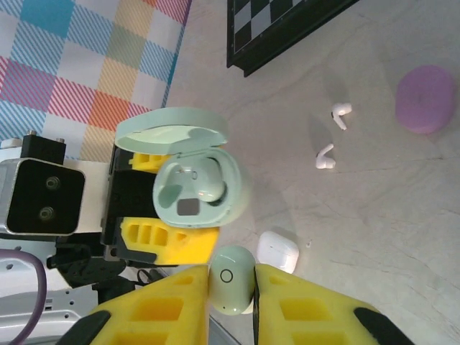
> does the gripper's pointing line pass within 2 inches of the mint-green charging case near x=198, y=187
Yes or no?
yes
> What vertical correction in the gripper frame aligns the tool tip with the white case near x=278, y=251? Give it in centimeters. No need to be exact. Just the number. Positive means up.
-16
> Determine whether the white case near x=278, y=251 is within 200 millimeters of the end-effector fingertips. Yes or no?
no
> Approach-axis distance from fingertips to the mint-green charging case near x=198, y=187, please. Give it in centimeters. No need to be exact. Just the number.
5
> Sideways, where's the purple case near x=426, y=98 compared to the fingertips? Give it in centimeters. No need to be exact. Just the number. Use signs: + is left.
-17
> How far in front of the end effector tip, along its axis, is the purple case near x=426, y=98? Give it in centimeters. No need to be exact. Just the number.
18
